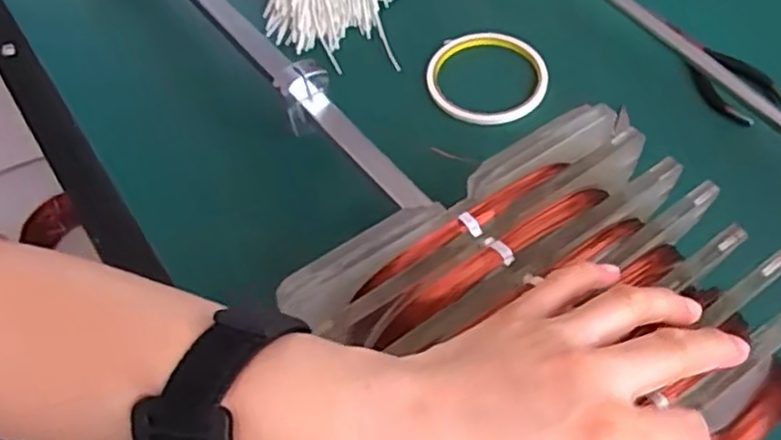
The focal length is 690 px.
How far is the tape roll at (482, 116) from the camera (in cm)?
51.5
